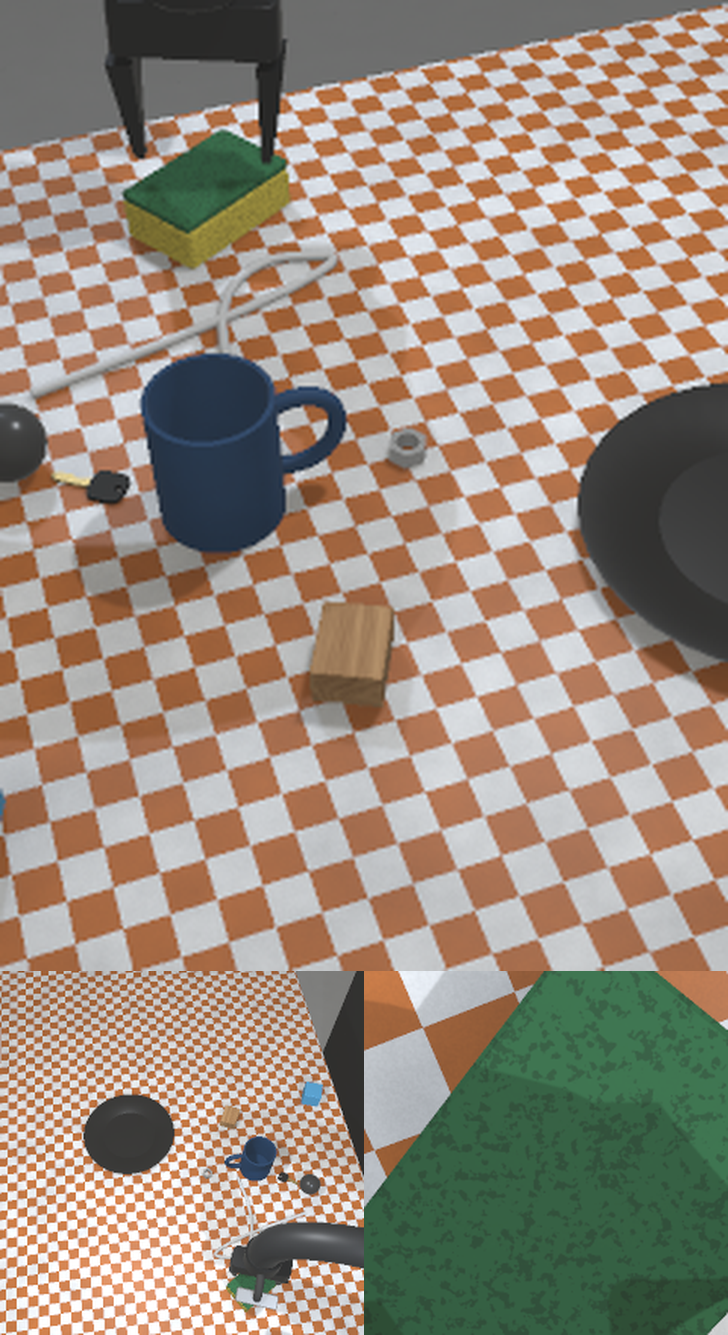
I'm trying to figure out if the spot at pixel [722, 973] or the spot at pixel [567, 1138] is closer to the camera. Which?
the spot at pixel [567, 1138]

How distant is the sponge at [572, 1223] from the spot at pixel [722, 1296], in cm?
about 2.8 cm

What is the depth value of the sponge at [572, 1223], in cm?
about 11.7 cm

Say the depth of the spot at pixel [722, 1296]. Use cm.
about 11.9 cm

